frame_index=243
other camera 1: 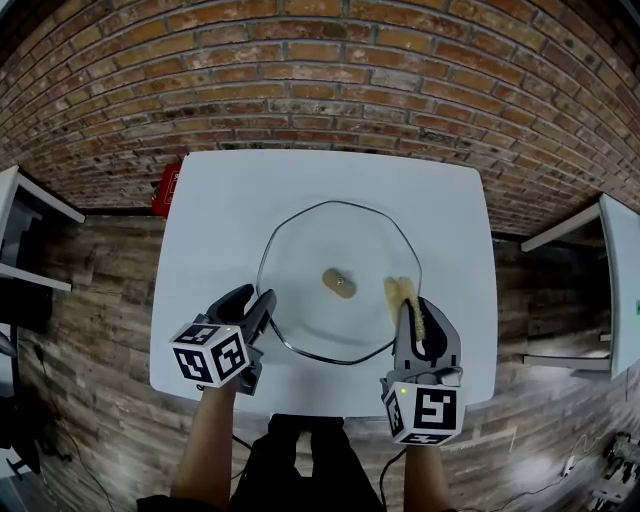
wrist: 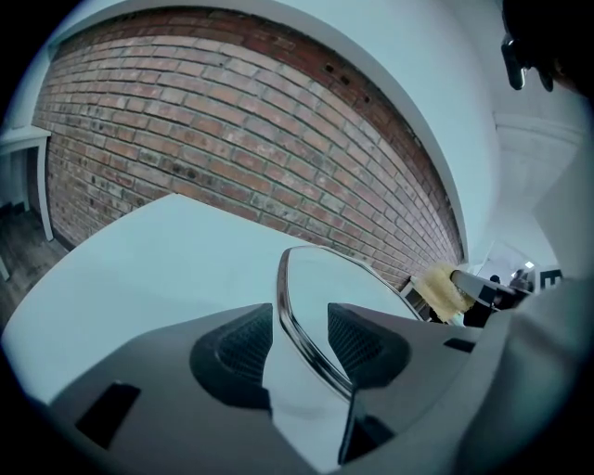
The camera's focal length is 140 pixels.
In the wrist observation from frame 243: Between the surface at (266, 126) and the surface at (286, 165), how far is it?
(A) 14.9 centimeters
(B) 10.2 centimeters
(A)

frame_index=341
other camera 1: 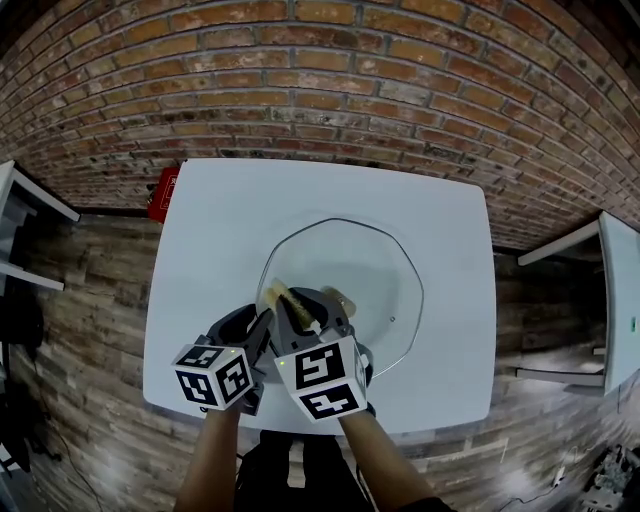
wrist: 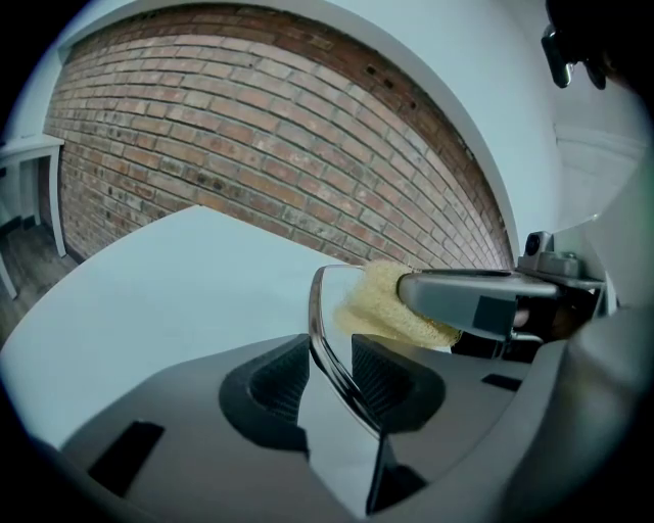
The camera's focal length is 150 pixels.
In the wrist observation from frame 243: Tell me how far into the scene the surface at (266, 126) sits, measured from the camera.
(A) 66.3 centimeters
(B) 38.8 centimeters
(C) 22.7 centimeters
(B)

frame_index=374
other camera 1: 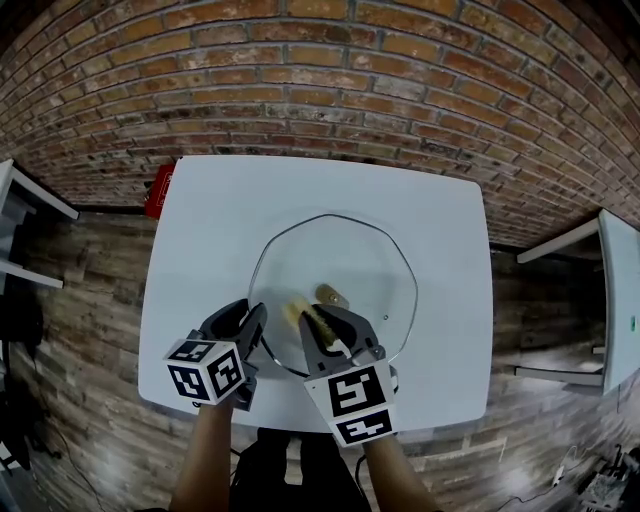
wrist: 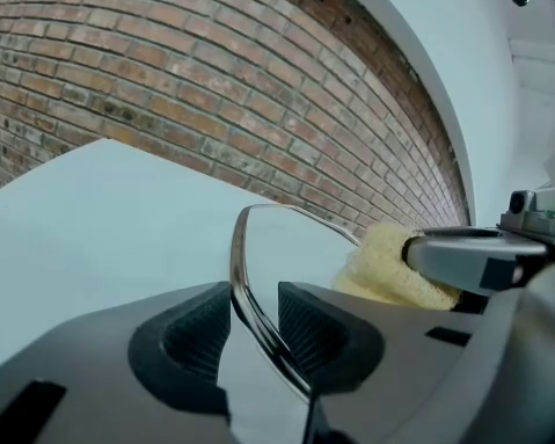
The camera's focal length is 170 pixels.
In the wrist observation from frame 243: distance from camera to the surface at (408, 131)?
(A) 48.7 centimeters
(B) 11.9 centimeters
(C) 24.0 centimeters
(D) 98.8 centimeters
(A)

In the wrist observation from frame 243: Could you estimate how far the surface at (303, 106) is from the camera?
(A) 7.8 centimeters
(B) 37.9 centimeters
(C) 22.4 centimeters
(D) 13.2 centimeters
(B)

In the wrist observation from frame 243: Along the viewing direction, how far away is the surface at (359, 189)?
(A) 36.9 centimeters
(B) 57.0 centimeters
(B)

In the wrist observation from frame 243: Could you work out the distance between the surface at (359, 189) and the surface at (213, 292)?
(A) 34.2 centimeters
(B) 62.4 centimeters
(B)

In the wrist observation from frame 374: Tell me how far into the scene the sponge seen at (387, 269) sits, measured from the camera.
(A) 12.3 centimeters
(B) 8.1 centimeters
(A)

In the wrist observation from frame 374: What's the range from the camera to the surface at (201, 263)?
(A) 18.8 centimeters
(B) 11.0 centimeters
(A)

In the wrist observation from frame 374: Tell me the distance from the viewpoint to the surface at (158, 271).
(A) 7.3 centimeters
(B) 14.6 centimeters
(B)

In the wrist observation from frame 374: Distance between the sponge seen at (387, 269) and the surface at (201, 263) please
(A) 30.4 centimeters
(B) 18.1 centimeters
(B)

